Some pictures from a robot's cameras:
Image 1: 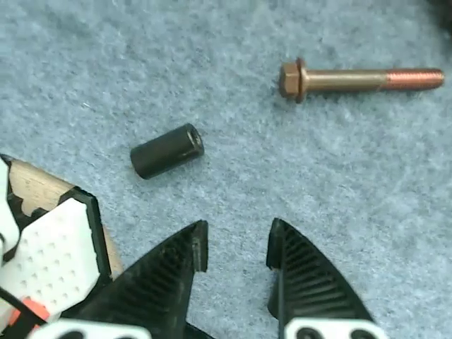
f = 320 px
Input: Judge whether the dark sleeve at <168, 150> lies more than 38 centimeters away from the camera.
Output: no
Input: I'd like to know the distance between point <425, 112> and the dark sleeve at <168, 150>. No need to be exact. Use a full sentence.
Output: The segment joining point <425, 112> and the dark sleeve at <168, 150> has a length of 13 centimeters.
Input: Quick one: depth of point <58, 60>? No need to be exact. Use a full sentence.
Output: Point <58, 60> is at a depth of 16 centimeters.
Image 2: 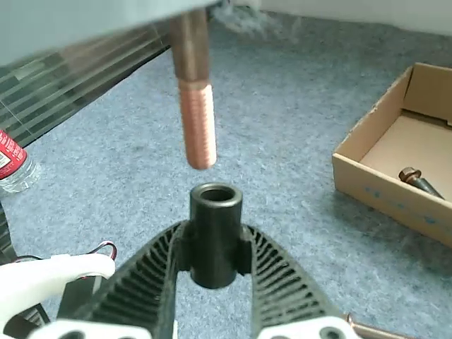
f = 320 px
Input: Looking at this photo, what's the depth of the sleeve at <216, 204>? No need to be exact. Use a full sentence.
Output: Along the camera's viewing axis, the sleeve at <216, 204> is 11 centimeters out.
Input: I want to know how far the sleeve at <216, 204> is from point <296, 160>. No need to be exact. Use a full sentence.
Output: In the real scene, the sleeve at <216, 204> and point <296, 160> are separated by 27 centimeters, point to point.
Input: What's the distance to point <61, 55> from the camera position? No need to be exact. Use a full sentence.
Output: Relative to the camera, point <61, 55> sits at a depth of 59 centimeters.
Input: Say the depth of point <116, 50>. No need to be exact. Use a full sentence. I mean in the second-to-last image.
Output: From the lens, point <116, 50> is about 16 centimeters away.
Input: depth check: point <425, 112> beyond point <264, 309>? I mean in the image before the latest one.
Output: no
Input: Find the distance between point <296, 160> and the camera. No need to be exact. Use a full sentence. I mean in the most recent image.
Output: From where the picture was taken, point <296, 160> is about 37 centimeters away.
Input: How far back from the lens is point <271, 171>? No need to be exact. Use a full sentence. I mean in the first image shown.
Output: Seen from the camera, point <271, 171> lies at a depth of 17 centimeters.
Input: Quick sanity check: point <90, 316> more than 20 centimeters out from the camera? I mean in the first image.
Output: no
